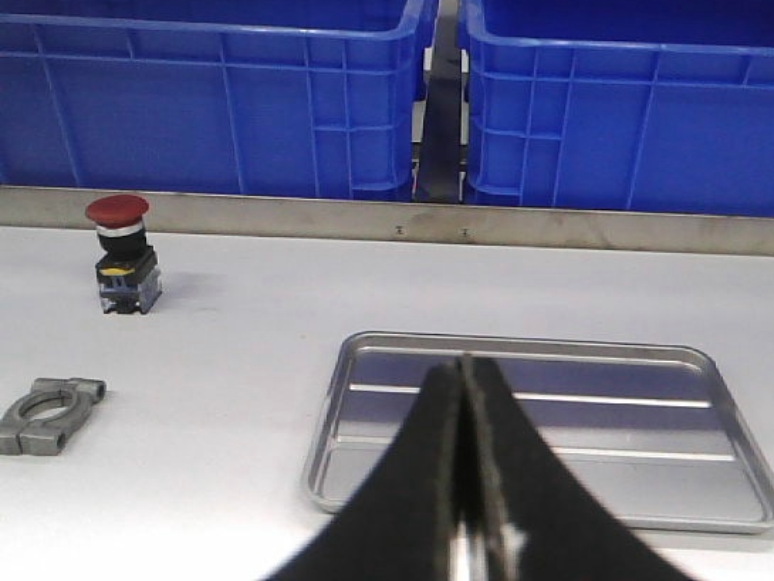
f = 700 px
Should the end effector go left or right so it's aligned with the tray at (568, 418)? right
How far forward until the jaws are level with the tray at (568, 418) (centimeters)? about 24 centimeters
